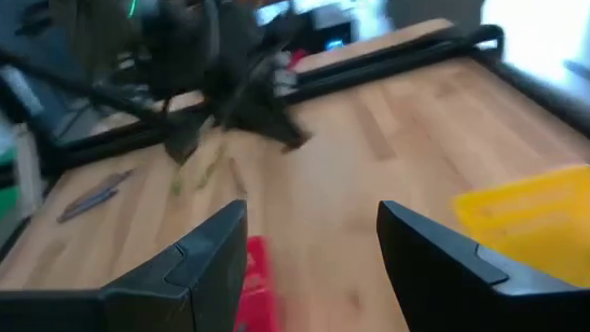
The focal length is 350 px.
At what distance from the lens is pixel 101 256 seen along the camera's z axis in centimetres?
42.2

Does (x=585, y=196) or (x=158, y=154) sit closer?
(x=585, y=196)

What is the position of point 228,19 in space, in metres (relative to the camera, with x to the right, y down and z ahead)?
(-0.052, -0.113, 0.269)

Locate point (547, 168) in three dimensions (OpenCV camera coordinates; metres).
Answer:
(0.252, 0.003, 0.354)

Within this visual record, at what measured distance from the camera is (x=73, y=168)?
625 mm

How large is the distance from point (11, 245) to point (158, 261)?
57.6 cm

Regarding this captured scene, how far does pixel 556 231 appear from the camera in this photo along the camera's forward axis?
0.950 ft

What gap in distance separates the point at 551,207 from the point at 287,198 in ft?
0.831

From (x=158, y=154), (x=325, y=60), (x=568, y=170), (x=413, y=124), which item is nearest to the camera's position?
(x=568, y=170)

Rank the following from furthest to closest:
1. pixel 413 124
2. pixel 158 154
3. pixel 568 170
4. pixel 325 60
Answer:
pixel 325 60 > pixel 158 154 > pixel 413 124 > pixel 568 170

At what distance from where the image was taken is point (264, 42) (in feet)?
1.025

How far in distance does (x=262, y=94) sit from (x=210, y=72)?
1.95 inches

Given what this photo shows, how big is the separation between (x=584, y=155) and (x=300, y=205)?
0.957 ft

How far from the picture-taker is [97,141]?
64.8cm

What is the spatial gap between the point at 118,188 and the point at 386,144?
40.3 centimetres

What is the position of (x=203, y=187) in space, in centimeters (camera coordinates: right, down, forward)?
(-12.6, 2.9, 48.0)

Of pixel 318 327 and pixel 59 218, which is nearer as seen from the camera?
pixel 318 327

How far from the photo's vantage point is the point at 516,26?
2.384 metres

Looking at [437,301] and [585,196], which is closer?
[437,301]

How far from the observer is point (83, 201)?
1.724 feet

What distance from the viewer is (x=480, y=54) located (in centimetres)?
54.2

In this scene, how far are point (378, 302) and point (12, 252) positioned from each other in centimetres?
49.2

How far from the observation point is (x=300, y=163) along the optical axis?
46.5cm
